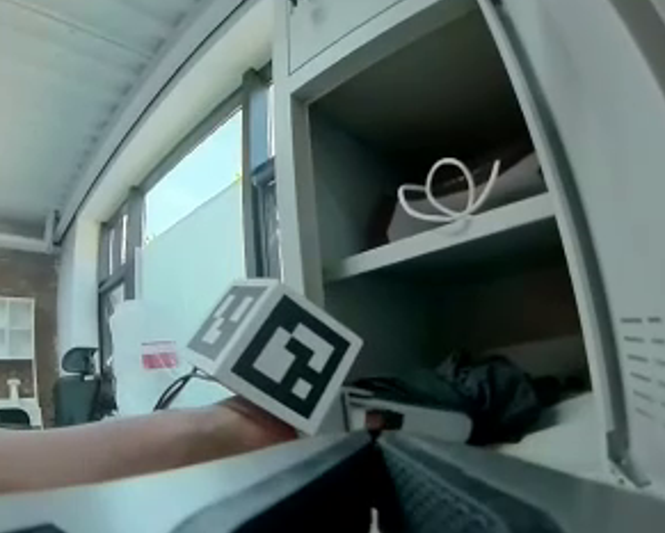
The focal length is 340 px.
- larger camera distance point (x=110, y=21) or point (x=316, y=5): Point (x=110, y=21).
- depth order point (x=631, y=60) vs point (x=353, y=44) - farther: Point (x=353, y=44).
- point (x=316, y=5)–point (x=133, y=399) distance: 1.322 m.
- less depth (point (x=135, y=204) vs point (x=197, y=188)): Point (x=197, y=188).
